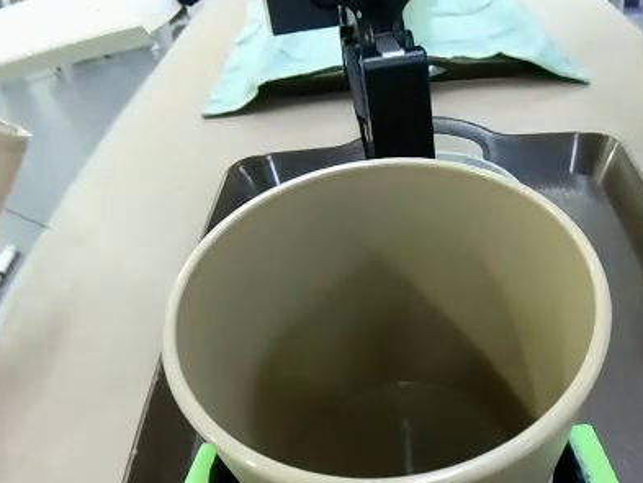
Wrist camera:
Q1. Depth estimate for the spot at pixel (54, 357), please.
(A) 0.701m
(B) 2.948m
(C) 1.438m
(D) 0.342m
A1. (D) 0.342m

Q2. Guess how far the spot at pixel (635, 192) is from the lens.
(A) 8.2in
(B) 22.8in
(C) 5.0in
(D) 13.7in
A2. (D) 13.7in

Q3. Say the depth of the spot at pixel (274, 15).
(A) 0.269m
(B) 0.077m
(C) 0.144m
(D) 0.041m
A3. (A) 0.269m

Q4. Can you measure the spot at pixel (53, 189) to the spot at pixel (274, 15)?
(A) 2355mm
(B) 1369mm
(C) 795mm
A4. (A) 2355mm

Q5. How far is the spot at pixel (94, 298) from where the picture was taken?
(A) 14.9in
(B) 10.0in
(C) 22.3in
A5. (A) 14.9in

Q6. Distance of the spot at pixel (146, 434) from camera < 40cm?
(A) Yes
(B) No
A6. (A) Yes

